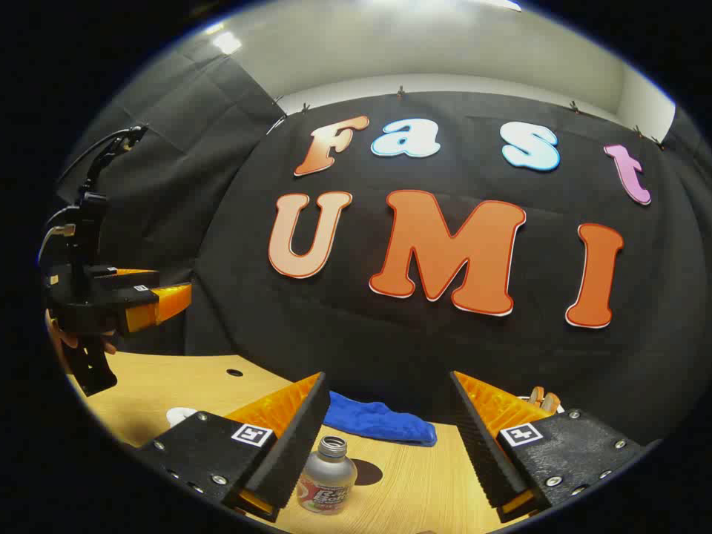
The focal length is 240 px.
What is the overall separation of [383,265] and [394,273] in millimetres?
33

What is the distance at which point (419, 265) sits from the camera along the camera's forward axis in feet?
1.618

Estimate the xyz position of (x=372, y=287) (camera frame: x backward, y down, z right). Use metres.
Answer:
(-0.532, 0.052, 0.037)

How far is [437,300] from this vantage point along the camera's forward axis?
466 mm

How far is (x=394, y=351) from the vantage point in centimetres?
49.4

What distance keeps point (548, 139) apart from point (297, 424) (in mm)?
851

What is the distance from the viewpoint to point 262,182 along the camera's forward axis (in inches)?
33.19

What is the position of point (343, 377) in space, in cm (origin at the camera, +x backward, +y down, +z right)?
(-53.1, 30.6, -3.8)

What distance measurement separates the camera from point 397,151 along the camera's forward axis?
0.621 metres

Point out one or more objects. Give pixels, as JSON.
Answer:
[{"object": "half-hidden water bottle", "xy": [327, 475]}]

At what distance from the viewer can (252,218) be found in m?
0.787

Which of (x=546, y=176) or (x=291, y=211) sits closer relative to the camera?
(x=546, y=176)

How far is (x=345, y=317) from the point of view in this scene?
55.4 cm

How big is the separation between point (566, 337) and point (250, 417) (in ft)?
1.769

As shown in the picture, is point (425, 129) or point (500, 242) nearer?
point (500, 242)

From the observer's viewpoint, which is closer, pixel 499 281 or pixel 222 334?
pixel 499 281

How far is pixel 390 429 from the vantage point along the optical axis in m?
0.375

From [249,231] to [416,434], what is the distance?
828 mm
